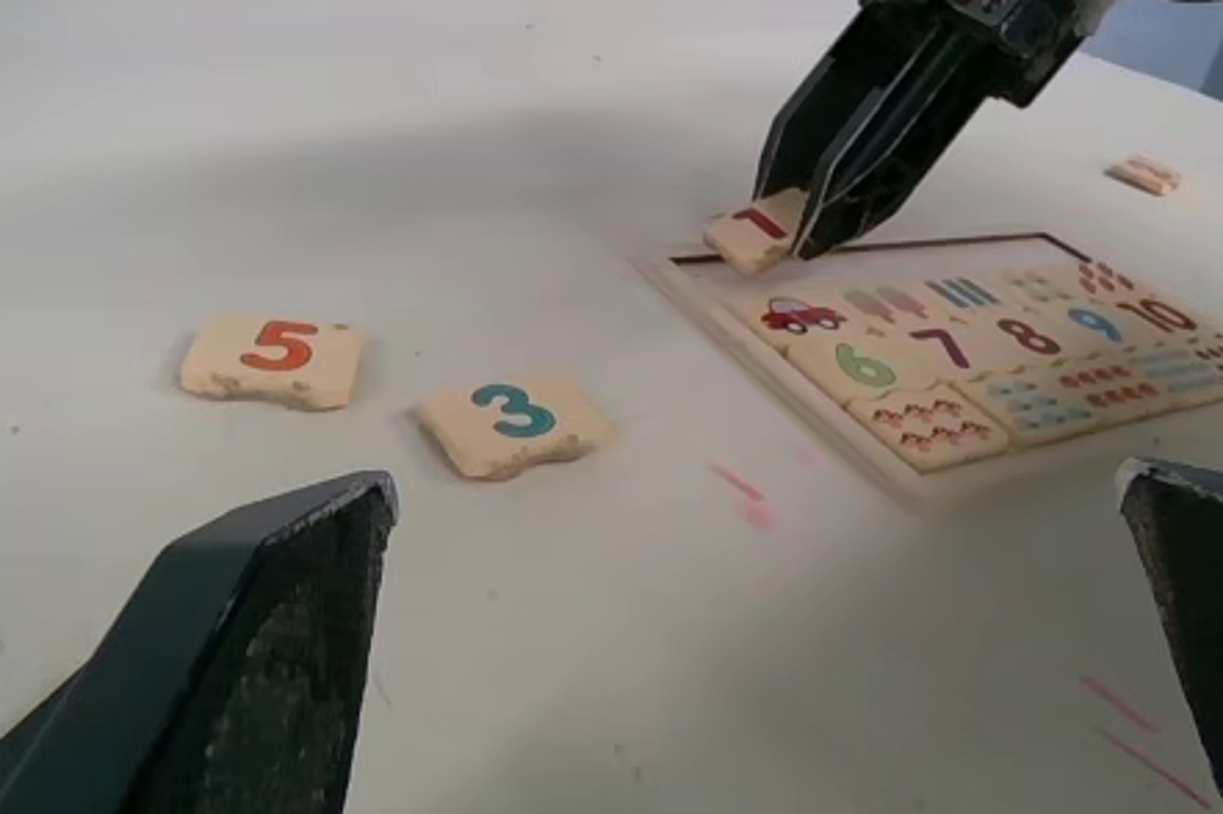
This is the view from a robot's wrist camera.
Query: Would someone who claims the number tile at pixel 300,364 lies left of the image centre be mistaken?
Result: no
Query: If I add a logo on one half, which half keeps it off the puzzle board at pixel 955,361, left or right?
Result: left
